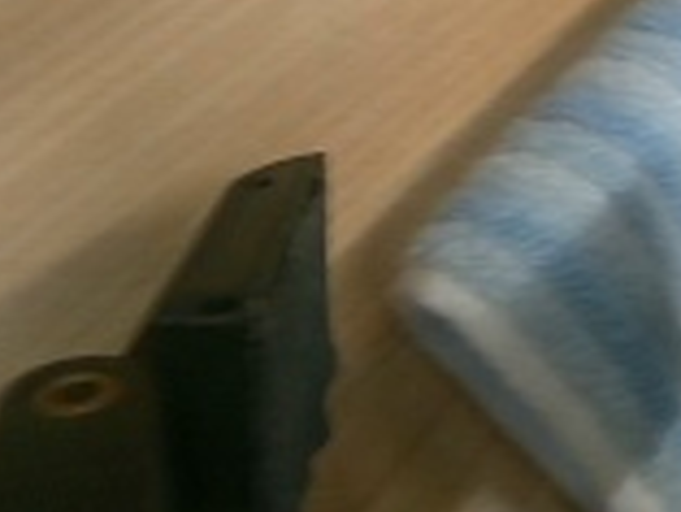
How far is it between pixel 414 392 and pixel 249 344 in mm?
55

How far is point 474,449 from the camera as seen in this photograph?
0.404ft

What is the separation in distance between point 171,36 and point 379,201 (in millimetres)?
36

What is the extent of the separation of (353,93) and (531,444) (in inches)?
2.09

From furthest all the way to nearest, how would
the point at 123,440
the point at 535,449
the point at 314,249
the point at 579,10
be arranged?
the point at 579,10 → the point at 535,449 → the point at 314,249 → the point at 123,440

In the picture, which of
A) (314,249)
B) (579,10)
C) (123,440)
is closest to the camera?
(123,440)

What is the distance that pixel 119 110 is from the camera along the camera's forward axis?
0.126 metres

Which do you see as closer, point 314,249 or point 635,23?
point 314,249

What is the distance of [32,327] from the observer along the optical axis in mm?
119

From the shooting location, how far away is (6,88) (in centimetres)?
12.5

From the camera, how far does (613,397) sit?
102mm

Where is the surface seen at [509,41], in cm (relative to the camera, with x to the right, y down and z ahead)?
(2.5, -3.2, 13.6)

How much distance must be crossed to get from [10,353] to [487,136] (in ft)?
0.225

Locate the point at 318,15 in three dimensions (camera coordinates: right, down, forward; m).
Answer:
(-0.003, -0.034, 0.133)

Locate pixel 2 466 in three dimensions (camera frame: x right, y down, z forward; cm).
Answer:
(-2.2, 1.4, 6.5)

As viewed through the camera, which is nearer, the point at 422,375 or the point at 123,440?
the point at 123,440

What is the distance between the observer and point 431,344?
0.110 metres

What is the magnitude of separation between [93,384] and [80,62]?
0.066 metres

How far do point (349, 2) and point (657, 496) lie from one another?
0.078 meters

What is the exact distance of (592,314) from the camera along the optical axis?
4.05 inches

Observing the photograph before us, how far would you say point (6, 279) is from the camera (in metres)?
0.120

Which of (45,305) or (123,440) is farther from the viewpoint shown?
(45,305)

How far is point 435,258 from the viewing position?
10.0 centimetres
